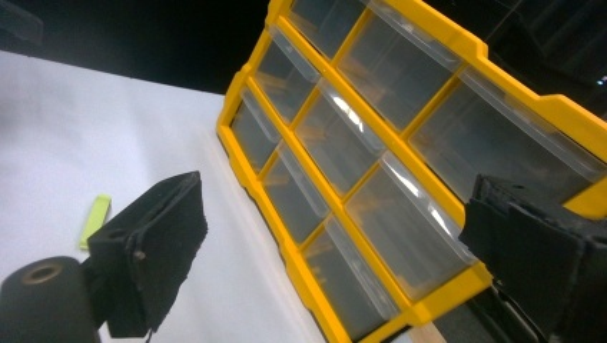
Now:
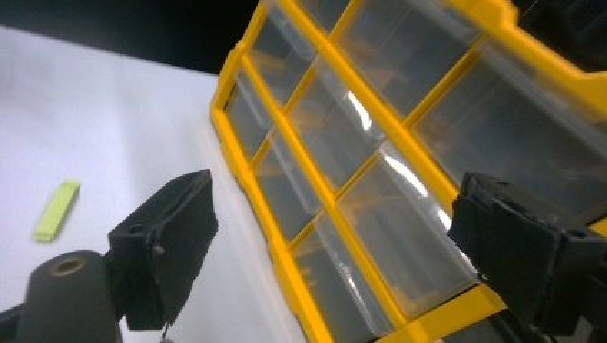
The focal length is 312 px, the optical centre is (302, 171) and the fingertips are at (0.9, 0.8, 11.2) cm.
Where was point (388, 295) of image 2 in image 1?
[395, 283]
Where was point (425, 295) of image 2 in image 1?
[426, 280]
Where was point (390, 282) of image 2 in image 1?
[395, 272]
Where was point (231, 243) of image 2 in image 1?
[244, 248]
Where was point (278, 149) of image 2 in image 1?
[286, 161]
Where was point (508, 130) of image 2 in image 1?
[486, 139]
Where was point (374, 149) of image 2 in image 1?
[377, 158]
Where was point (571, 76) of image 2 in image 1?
[530, 98]
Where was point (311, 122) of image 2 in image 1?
[314, 135]
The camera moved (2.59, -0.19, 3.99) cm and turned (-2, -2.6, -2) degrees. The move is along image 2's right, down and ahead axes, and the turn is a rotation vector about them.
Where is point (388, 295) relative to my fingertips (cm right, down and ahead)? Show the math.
In image 1: (395, 283)
Lens distortion: small
Without the rotation = (395, 283) rotated by (2, 2.6, 2) degrees = (406, 276)
Shift in y = 276 - 295 = -19 px
Pixels from centre = 276 - 171 = 105 px
Depth = (focal length * move down - pixels from centre * move ahead) / shift = (312 * (-0.19) - 105 * 3.99) / (-19) = (-59.28 - 418.95) / (-19) = -478.23 / (-19) = 25.2 cm
Right of the camera = (x - centre x) * depth / focal length = (388 - 302) * 25.2 / 312 = 6.9 cm
Down from the camera = (y - centre y) * depth / focal length = (295 - 171) * 25.2 / 312 = 10.0 cm
From the fingertips = (right, down, depth) - fingertips = (6.9, 10.0, 25.2) - (0.9, 0.8, 11.2) = (6.0, 9.2, 14.0) cm
Between the fingers? no
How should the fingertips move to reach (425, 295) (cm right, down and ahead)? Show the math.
In image 1: (426, 280)
Lens distortion: small
Without the rotation = (426, 280) rotated by (2, 2.6, 2) degrees = (437, 274)
Shift in y = 274 - 295 = -21 px
Pixels from centre = 274 - 171 = 103 px
Depth = (focal length * move down - pixels from centre * move ahead) / shift = (312 * (-0.19) - 103 * 3.99) / (-21) = (-59.28 - 410.97) / (-21) = -470.25 / (-21) = 22.4 cm
Right of the camera ~ 9.0 cm
Down from the camera ~ 8.9 cm
From the fingertips = (right, down, depth) - fingertips = (9.0, 8.9, 22.4) - (0.9, 0.8, 11.2) = (8.1, 8.1, 11.2) cm
Between the fingers? no
